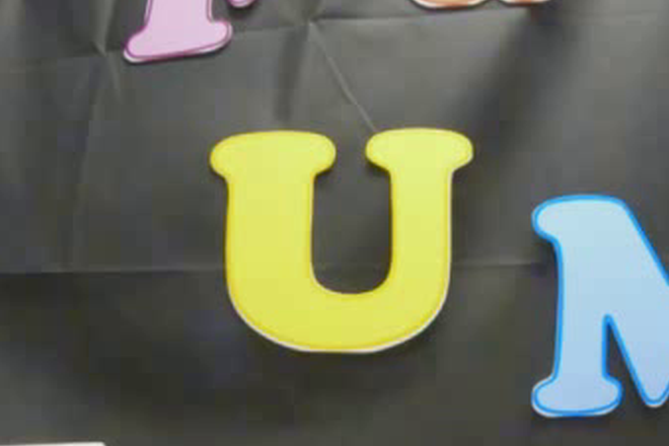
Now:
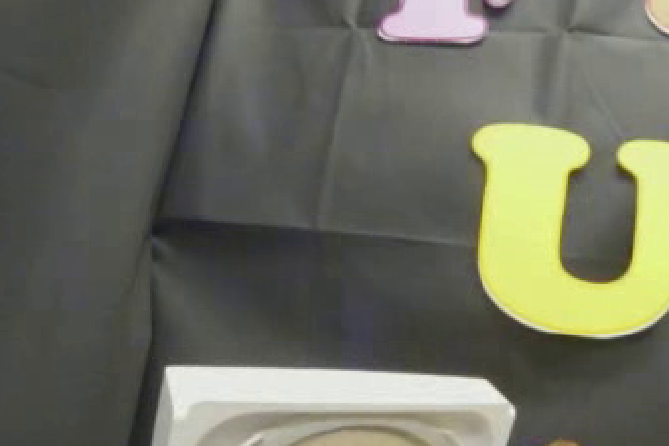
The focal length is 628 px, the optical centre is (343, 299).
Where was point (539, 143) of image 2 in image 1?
[280, 149]
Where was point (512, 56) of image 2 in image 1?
[257, 57]
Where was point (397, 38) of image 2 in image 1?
[141, 57]
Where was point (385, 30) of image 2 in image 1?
[130, 51]
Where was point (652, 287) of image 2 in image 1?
[417, 289]
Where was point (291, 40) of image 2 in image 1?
[45, 75]
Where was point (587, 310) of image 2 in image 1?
[348, 324]
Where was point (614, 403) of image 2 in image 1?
[398, 419]
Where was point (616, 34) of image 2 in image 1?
[369, 16]
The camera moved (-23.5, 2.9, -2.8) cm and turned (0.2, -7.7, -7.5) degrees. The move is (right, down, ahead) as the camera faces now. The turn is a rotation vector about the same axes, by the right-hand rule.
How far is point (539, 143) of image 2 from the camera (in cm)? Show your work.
In image 1: (280, 149)
Lens distortion: too large to triangulate
Depth by eye ≈ 88.7 cm
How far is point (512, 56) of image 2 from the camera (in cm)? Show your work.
In image 1: (257, 57)
Lens distortion: too large to triangulate
Depth by eye ≈ 93.5 cm
